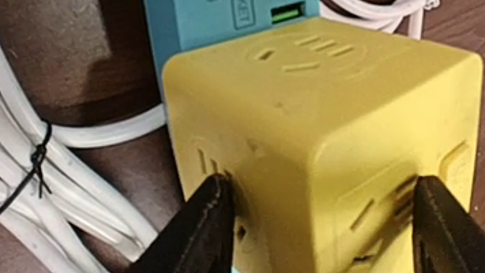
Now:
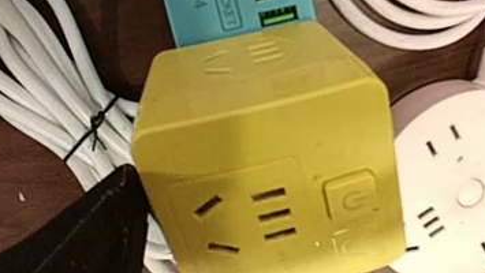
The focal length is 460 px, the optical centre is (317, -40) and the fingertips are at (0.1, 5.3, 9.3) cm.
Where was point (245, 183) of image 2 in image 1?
[395, 177]
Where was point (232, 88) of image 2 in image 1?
[355, 79]
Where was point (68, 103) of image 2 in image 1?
[0, 137]
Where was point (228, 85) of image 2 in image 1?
[345, 77]
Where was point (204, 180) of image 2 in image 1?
[367, 183]
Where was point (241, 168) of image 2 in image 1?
[396, 160]
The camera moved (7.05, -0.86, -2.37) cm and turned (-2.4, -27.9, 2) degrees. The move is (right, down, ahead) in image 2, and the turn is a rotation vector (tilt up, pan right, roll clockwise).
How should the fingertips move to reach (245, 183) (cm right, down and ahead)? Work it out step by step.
In image 1: (395, 177)
Lens distortion: large, but it has little effect on this depth
Without the rotation = (395, 177) rotated by (2.4, 27.9, -2) degrees = (675, 195)
Parallax in x = 675 - 245 = 430 px
Pixels from centre = 675 - 317 = 358 px
Depth = (focal length · move right - pixels from centre · move ahead) / parallax = (460 · 7.05 - 358 · (-2.37)) / 430 = (3243 - (-848.46)) / 430 = 4091.46 / 430 = 9.5 cm
Right of the camera ≈ -1.6 cm
Down from the camera ≈ 5.0 cm
Offset = (right, down, depth) - fingertips = (-1.6, 5.0, 9.5) - (0.1, 5.3, 9.3) = (-1.7, -0.3, 0.2) cm
Would the fingertips close on that exact spot? yes
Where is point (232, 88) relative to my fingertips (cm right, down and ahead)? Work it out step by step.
In image 1: (355, 79)
Lens distortion: small
Without the rotation = (355, 79) rotated by (2.4, 27.9, -2) degrees = (614, 72)
Parallax in x = 614 - 232 = 382 px
Pixels from centre = 614 - 317 = 297 px
Depth = (focal length · move right - pixels from centre · move ahead) / parallax = (460 · 7.05 - 297 · (-2.37)) / 382 = (3243 - (-703.89)) / 382 = 3946.89 / 382 = 10.3 cm
Right of the camera ≈ -2.0 cm
Down from the camera ≈ 3.0 cm
Offset = (right, down, depth) - fingertips = (-2.0, 3.0, 10.3) - (0.1, 5.3, 9.3) = (-2.1, -2.3, 1.0) cm
Would the fingertips close on that exact spot? no
